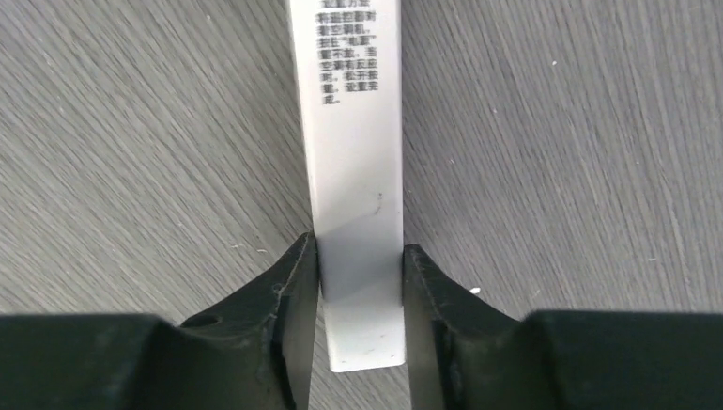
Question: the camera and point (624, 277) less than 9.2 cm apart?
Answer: No.

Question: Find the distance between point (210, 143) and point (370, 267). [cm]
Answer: 6.8 cm.

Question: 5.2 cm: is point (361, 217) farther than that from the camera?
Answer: Yes.

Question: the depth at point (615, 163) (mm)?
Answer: 159 mm.

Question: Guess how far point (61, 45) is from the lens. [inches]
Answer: 4.8 in.

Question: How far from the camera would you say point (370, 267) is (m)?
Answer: 0.134 m.

